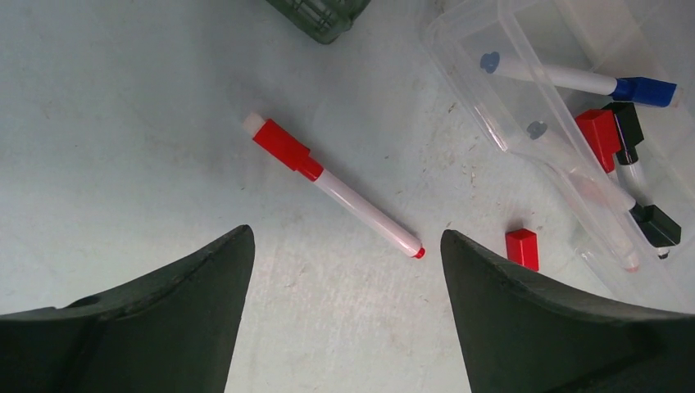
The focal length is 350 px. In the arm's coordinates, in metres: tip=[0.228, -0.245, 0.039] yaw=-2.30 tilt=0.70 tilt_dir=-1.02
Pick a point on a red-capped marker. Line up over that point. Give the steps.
Red-capped marker: pixel (274, 138)
Going straight down, the gripper lands at: (331, 219)
Gap right in the image ≈ -0.027 m
Gap up in the image ≈ 0.042 m
Image right, in the arm's axes = (cos(yaw), sin(yaw)) = (cos(-2.30), sin(-2.30)) = (-0.666, -0.746)
Image up, in the arm's axes = (-sin(yaw), cos(yaw)) = (0.746, -0.666)
Move = gap right × image right + gap up × image up = -0.027 × (-0.666, -0.746) + 0.042 × (0.746, -0.666) = (0.049, -0.008) m
Goal = tip + move = (0.228, -0.245) + (0.049, -0.008) = (0.277, -0.253) m
Distance to move = √(0.049² + (-0.008)²) = 0.050 m
Already lined up (within 0.02 m)? 0.050 ≥ 0.02, so no
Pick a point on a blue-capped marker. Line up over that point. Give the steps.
Blue-capped marker: pixel (642, 90)
Going straight down, the gripper lands at: (331, 219)
Gap right in the image ≈ 0.157 m
Gap up in the image ≈ 0.063 m
Image right, in the arm's axes = (cos(yaw), sin(yaw)) = (cos(-2.30), sin(-2.30)) = (-0.666, -0.746)
Image up, in the arm's axes = (-sin(yaw), cos(yaw)) = (0.746, -0.666)
Move = gap right × image right + gap up × image up = 0.157 × (-0.666, -0.746) + 0.063 × (0.746, -0.666) = (-0.058, -0.159) m
Goal = tip + move = (0.228, -0.245) + (-0.058, -0.159) = (0.170, -0.404) m
Distance to move = √((-0.058)² + (-0.159)²) = 0.169 m
Already lined up (within 0.02 m)? 0.169 ≥ 0.02, so no
